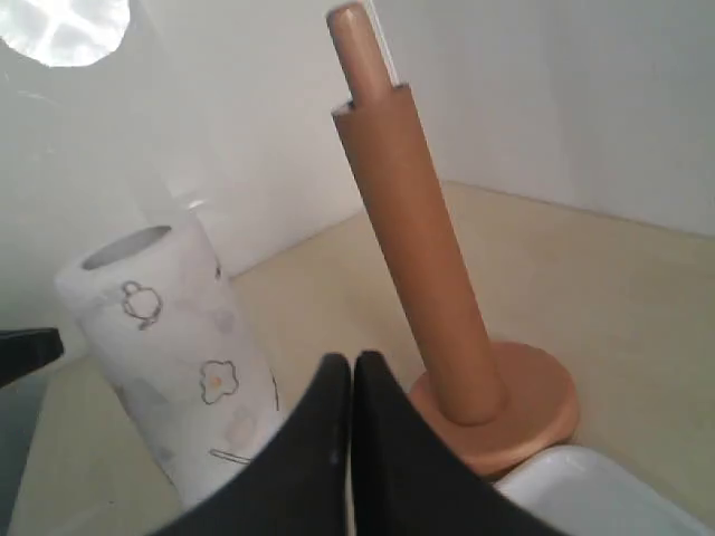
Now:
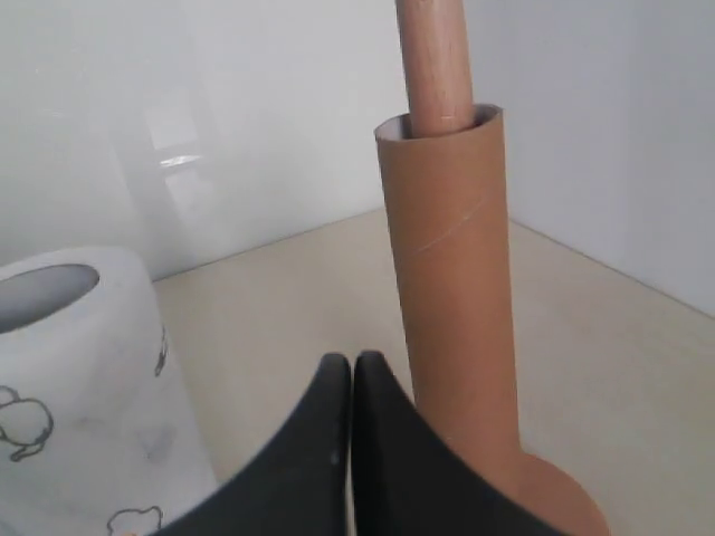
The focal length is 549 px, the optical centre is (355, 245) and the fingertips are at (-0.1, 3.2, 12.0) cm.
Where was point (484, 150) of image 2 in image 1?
[401, 108]
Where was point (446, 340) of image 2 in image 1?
[405, 239]
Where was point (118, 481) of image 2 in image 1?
[204, 342]
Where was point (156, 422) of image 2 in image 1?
[222, 308]
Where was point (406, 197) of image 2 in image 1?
[358, 149]
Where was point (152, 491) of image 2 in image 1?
[225, 351]
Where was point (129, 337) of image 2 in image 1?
[196, 258]
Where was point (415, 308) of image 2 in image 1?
[380, 220]
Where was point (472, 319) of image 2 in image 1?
[418, 222]
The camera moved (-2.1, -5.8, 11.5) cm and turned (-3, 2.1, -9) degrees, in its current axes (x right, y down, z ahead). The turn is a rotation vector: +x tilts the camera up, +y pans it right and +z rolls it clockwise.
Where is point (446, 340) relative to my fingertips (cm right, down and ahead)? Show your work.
Same point in image 1: (405, 239)
Lens distortion: small
Corrected for the turn = (405, 239) rotated by (3, -2.1, 9) degrees = (387, 217)
Shift in y = 217 - 340 = -123 px
Pixels from centre = 217 - 245 = -28 px
Depth = (focal length · move down - pixels from centre · move ahead) / shift = (549 · (-5.8) - (-28) · 11.5) / (-123) = (-3184.2 - (-322)) / (-123) = -2862.2 / (-123) = 23.3 cm
Right of the camera = (x - centre x) · depth / focal length = (446 - 355) · 23.3 / 549 = 3.9 cm
Down from the camera = (y - centre y) · depth / focal length = (340 - 245) · 23.3 / 549 = 4.0 cm
Offset = (right, down, depth) - fingertips = (3.9, 4.0, 23.3) - (-0.1, 3.2, 12.0) = (4.0, 0.8, 11.3) cm
Would the fingertips close on that exact spot? no
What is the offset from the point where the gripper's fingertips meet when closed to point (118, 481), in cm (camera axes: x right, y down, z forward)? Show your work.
Same point in image 1: (204, 342)
Lens distortion: small
Corrected for the turn = (204, 342) rotated by (3, -2.1, 9) degrees = (172, 287)
Shift in y = 287 - 481 = -194 px
Pixels from centre = 287 - 245 = 42 px
Depth = (focal length · move down - pixels from centre · move ahead) / shift = (549 · (-5.8) - 42 · 11.5) / (-194) = (-3184.2 - 483) / (-194) = -3667.2 / (-194) = 18.9 cm
Right of the camera = (x - centre x) · depth / focal length = (118 - 355) · 18.9 / 549 = -8.2 cm
Down from the camera = (y - centre y) · depth / focal length = (481 - 245) · 18.9 / 549 = 8.1 cm
Offset = (right, down, depth) - fingertips = (-8.2, 8.1, 18.9) - (-0.1, 3.2, 12.0) = (-8.1, 4.9, 6.9) cm
Would the fingertips close on that exact spot? no
